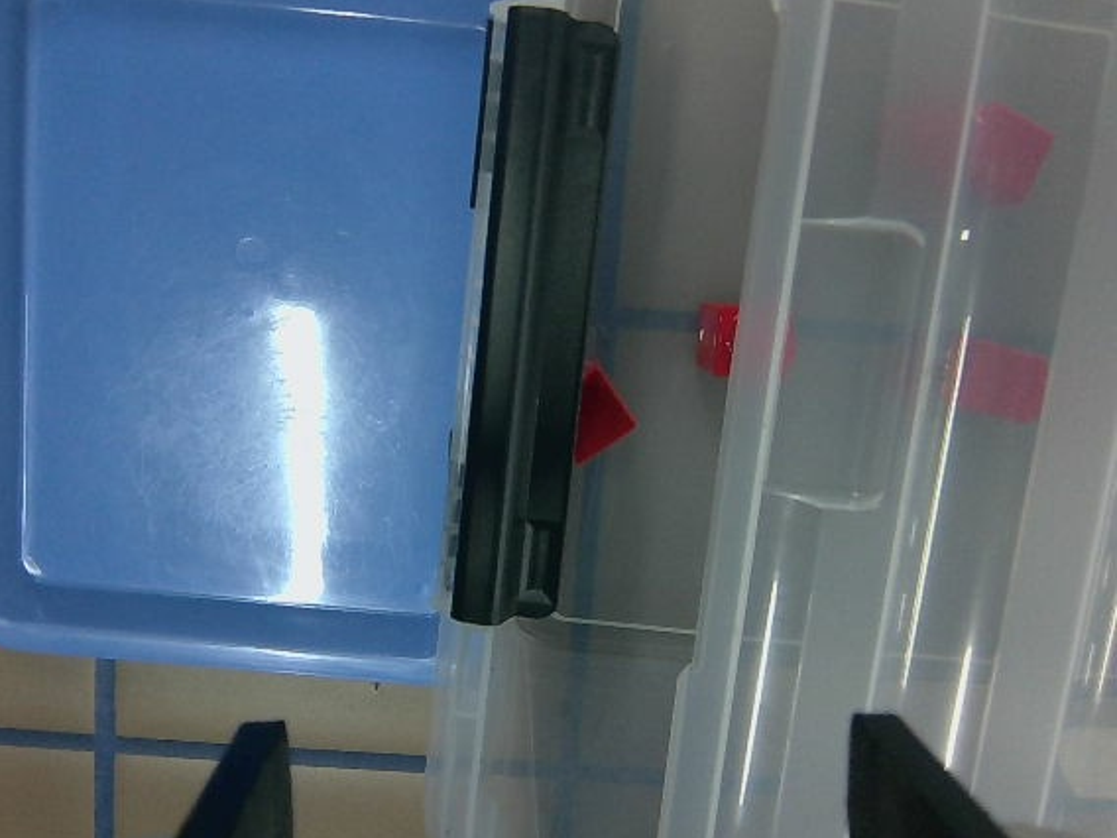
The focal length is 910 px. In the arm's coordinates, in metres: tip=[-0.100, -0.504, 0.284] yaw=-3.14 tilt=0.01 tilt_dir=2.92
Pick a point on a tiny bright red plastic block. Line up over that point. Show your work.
Tiny bright red plastic block: pixel (608, 423)
Where the gripper would land: (533, 557)
Offset right in the picture ≈ 0.037 m
Offset up in the picture ≈ 0.024 m
Picture right, in the arm's axes = (cos(yaw), sin(yaw)) = (cos(-3.14), sin(-3.14)) = (-1.000, -0.002)
Picture up, in the arm's axes = (-sin(yaw), cos(yaw)) = (0.002, -1.000)
Move = offset right × picture right + offset up × picture up = 0.037 × (-1.000, -0.002) + 0.024 × (0.002, -1.000) = (-0.037, -0.024) m
Target = tip + move = (-0.100, -0.504) + (-0.037, -0.024) = (-0.137, -0.528) m
Distance to move = √((-0.037)² + (-0.024)²) = 0.044 m
Lined up before the move (within 0.02 m)? 0.044 ≥ 0.02, so no
